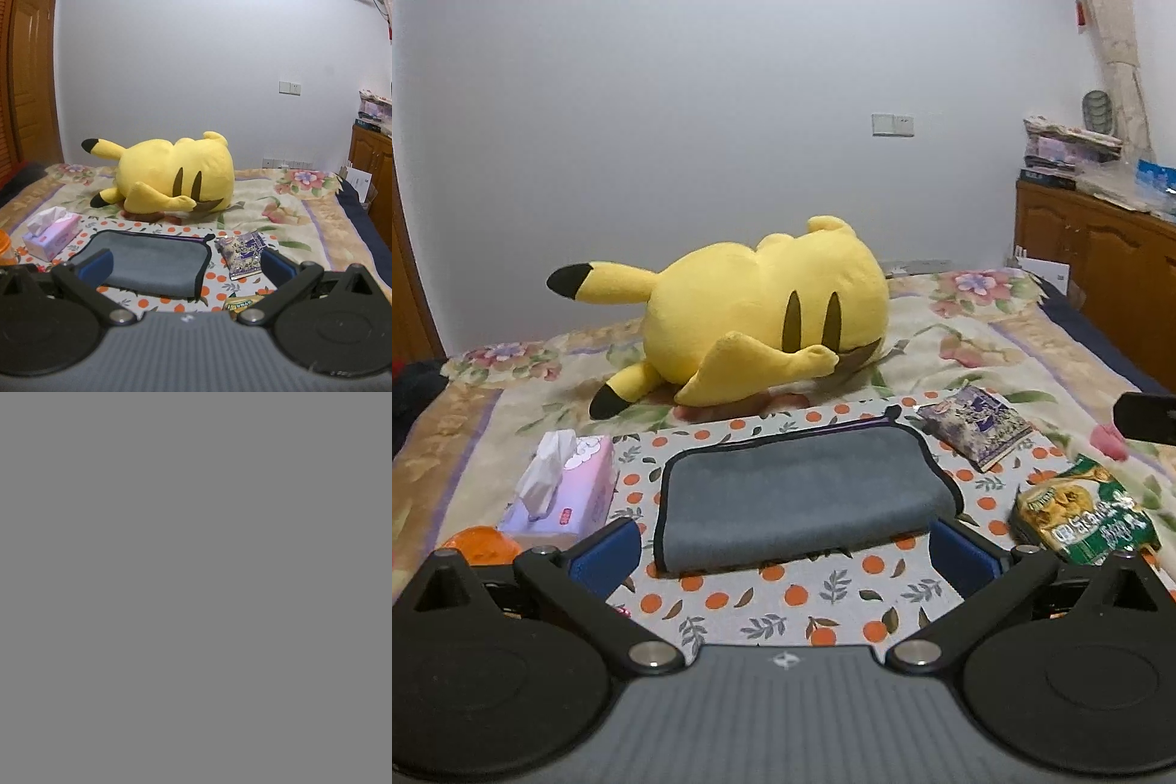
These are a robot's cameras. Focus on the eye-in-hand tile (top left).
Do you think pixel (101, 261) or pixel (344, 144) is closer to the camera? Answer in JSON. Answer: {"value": "pixel (101, 261)"}
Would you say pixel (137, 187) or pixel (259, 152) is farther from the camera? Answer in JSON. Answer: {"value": "pixel (259, 152)"}
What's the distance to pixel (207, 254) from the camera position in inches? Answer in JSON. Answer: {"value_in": 19.5}
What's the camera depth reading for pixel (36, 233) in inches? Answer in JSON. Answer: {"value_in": 17.3}
